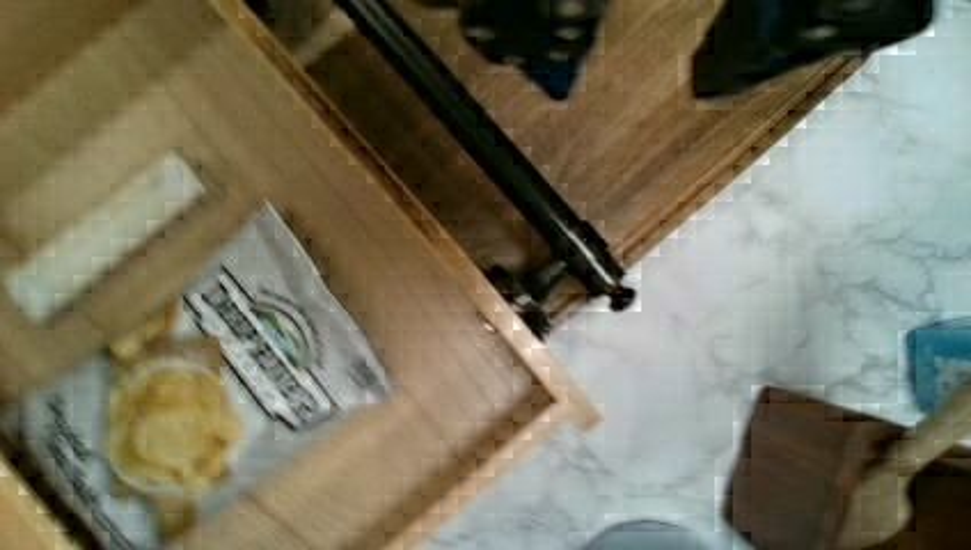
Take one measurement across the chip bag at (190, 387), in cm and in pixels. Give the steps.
Physical span ≈ 10.4 cm
Edges: (140, 325), (262, 477)
Apparent span = √((262 − 140)² + (477 − 325)²) = 195 px
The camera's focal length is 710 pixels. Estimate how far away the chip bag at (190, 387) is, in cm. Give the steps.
Depth = focal length × physical span / apparent span = 710 × 10.4 / 195 = 37.9 cm
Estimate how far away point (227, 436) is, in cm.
37.2
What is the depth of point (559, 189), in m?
0.432
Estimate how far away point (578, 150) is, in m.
0.433
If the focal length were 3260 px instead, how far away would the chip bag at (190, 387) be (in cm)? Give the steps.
Depth = focal length × physical span / apparent span = 3260 × 10.4 / 195 = 173.9 cm
